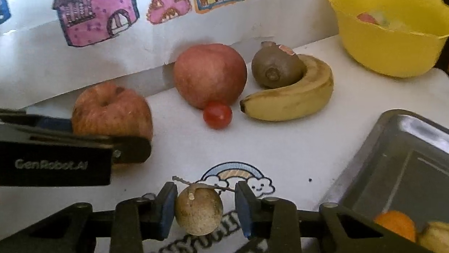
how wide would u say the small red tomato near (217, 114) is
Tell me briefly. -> About 26 mm, judging by the image.
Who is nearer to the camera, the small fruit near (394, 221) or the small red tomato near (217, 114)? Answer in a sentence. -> The small fruit is in front.
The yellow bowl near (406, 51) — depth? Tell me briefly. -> Looks like 255 mm.
